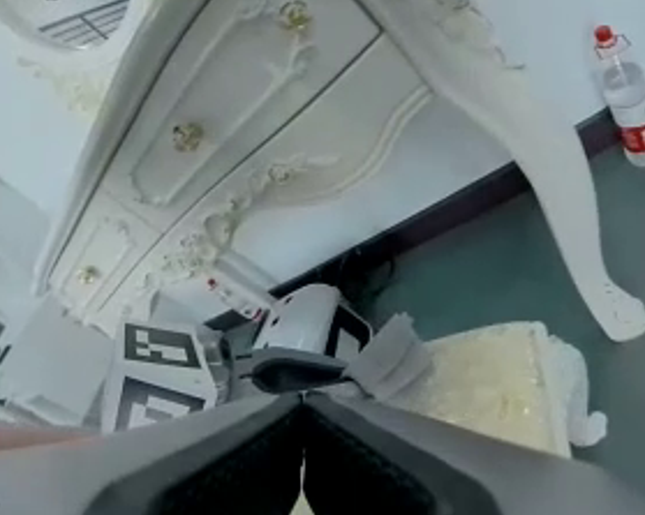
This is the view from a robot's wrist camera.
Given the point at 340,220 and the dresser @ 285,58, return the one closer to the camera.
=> The dresser @ 285,58
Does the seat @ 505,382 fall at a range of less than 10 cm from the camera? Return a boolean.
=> False
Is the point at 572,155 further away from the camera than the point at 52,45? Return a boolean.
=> False
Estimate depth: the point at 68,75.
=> About 67.6 cm
